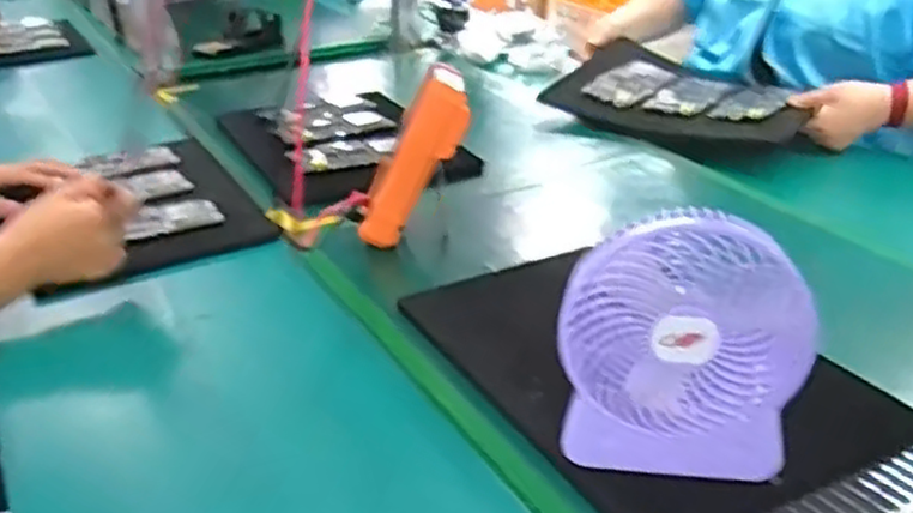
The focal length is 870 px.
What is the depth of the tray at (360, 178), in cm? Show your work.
Endpoints: (217, 118), (483, 169)
Actual size: about 35.4 cm
Apparent size = sqrt((483 - 217)^2 + (169 - 118)^2) = 271 px
Depth = focal length * actual size / apparent size = 870 * 35.4 / 271 = 113.6 cm
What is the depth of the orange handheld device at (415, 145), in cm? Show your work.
Endpoints: (460, 74), (372, 246)
Actual size: about 18.6 cm
Apparent size = sqrt((460 - 372)^2 + (246 - 74)^2) = 193 px
Depth = focal length * actual size / apparent size = 870 * 18.6 / 193 = 83.8 cm
